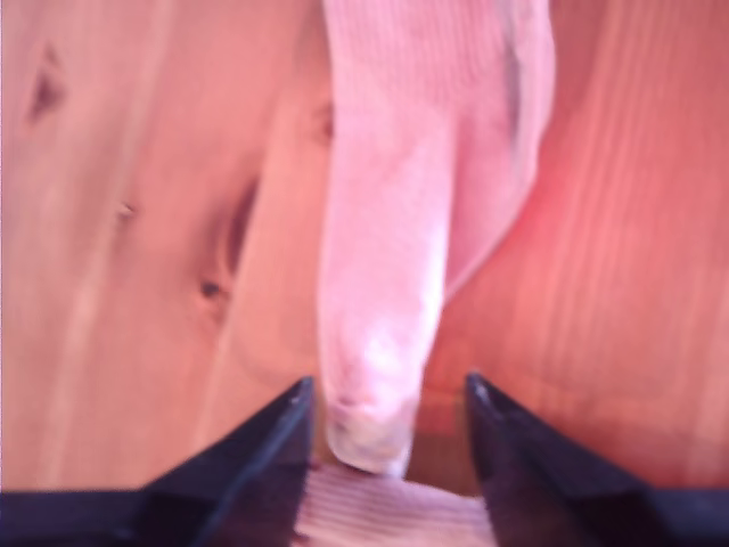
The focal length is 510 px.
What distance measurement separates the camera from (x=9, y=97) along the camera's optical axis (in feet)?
0.61

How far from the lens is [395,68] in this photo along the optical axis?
0.15m

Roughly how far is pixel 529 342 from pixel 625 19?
97 mm

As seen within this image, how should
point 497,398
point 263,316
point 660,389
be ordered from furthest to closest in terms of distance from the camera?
point 263,316
point 660,389
point 497,398

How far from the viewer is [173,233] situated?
16.9 cm

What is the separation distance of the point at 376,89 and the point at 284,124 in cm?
3.3

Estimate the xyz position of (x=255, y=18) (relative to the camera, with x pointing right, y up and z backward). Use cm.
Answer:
(-3.9, 8.6, -17.1)

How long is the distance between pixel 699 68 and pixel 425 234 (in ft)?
0.29

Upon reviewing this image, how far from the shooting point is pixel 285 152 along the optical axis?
165mm

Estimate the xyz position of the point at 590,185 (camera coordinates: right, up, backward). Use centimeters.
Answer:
(6.2, 2.7, -14.6)

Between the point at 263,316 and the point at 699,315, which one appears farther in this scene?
the point at 263,316

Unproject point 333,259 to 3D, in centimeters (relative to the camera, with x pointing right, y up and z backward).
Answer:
(-1.1, 0.6, -14.9)

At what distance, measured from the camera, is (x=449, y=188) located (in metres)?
0.14

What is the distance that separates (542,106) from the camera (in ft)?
0.47

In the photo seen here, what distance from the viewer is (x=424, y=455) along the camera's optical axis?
0.15 meters

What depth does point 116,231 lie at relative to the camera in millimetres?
173

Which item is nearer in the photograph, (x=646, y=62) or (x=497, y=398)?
(x=497, y=398)

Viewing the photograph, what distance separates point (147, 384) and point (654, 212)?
16.0 centimetres

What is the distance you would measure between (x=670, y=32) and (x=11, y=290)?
0.735 feet

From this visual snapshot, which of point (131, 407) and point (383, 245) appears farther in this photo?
point (131, 407)

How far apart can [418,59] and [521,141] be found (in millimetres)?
40

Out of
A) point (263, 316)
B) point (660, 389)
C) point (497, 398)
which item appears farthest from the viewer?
point (263, 316)

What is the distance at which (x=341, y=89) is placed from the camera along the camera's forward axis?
159mm
